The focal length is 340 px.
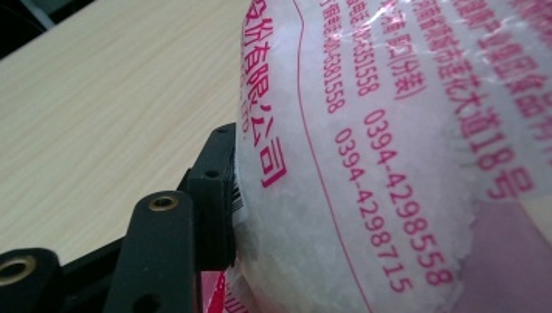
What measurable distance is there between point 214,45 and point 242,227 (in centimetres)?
25.7

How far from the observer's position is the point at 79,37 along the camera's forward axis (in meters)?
0.371

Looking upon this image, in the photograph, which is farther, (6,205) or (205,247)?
(6,205)

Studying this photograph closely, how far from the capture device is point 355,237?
56 mm

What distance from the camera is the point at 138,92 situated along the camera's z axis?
0.939ft

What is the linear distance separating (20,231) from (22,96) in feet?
0.538

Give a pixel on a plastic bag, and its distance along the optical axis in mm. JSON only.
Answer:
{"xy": [391, 143], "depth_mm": 55}

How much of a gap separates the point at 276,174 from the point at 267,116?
0.012m

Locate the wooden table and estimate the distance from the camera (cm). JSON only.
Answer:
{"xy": [90, 96], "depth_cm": 29.9}

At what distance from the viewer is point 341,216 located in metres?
0.058

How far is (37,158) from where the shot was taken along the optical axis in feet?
0.879

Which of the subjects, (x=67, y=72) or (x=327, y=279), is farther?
(x=67, y=72)

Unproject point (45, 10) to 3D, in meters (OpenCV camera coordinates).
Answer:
(-0.916, -0.584, 1.349)

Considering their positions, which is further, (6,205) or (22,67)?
(22,67)

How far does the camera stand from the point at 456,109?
0.168 ft

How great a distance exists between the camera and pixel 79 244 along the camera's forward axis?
0.695 ft

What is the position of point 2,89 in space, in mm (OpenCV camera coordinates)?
(-277, -68, 345)

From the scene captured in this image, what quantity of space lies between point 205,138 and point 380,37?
0.188 meters

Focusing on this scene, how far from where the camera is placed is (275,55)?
0.071 metres
